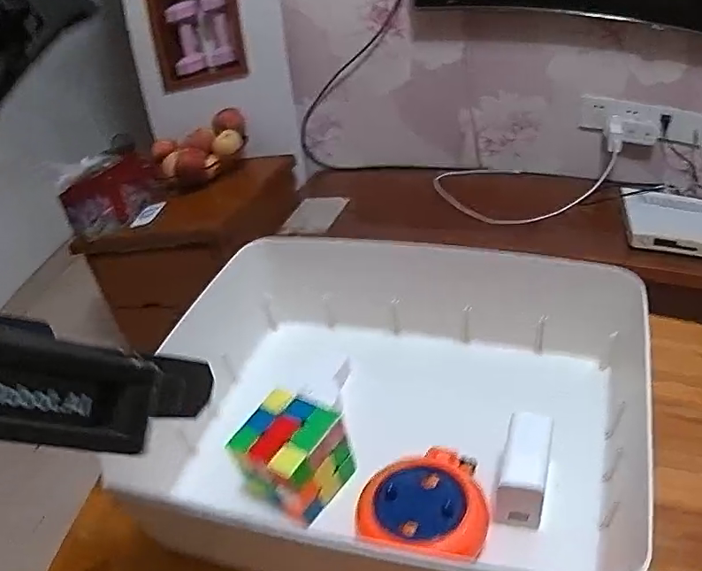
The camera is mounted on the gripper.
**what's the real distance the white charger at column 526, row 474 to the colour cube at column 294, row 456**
Taking depth into account, the white charger at column 526, row 474 and the colour cube at column 294, row 456 are 12.8 cm apart.

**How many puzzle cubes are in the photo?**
There is one puzzle cube.

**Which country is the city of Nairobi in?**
Kenya

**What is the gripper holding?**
Nothing

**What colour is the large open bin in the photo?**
The large open bin is white.

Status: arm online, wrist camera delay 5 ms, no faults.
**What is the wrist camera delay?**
5 ms

